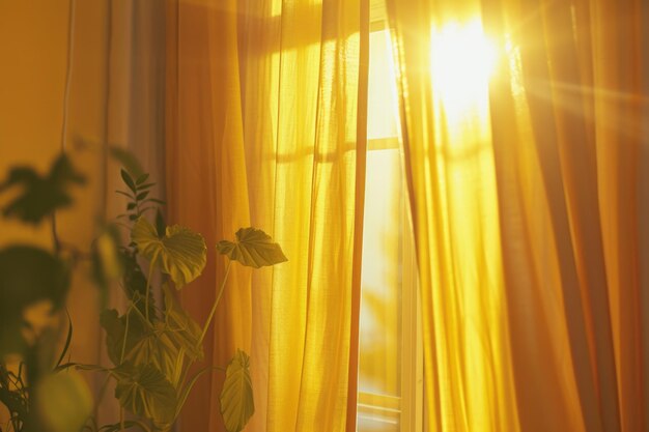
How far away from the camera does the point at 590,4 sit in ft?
5.14

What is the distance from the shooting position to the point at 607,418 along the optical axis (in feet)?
4.90

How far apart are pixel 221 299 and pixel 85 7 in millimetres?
1274

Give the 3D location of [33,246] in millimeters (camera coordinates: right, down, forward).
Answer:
(-1035, 107, 2230)

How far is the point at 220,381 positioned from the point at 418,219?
90 cm

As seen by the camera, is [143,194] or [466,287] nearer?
[466,287]

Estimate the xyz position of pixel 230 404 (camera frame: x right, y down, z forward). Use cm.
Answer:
(-26, 53, 174)

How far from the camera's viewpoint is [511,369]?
1585 mm

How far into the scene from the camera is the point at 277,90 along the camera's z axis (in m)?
2.14

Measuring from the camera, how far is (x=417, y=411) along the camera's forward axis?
6.68 feet

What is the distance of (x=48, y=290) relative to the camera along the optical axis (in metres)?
2.08

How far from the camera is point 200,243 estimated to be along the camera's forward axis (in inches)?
70.3

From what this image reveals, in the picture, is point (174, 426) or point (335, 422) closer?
point (335, 422)

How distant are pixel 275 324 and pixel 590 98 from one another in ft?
3.67

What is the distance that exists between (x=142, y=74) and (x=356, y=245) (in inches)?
45.1

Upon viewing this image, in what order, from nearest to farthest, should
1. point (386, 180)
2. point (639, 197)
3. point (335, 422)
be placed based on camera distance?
point (639, 197)
point (335, 422)
point (386, 180)

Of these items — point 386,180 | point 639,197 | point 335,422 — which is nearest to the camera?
point 639,197

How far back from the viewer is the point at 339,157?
1.91m

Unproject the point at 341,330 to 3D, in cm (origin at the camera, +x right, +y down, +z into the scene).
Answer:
(5, 34, 186)

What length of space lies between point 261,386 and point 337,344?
37 centimetres

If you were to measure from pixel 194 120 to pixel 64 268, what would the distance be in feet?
2.29

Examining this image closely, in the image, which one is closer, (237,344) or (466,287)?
(466,287)

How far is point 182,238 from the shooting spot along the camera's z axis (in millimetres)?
1782
